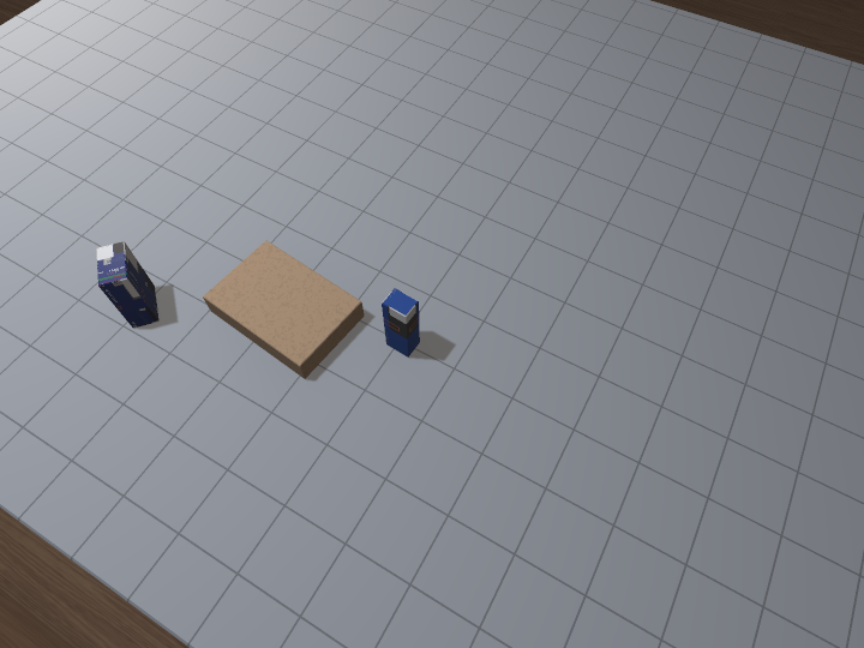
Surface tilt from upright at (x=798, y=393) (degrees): 90 deg
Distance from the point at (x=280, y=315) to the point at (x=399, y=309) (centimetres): 12.1 cm
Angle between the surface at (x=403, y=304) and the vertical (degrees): 90 deg
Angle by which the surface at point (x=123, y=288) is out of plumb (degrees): 0 deg
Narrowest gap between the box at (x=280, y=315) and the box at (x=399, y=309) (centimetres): 3.6 cm
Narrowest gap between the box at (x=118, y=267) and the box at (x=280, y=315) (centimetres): 4.8 cm
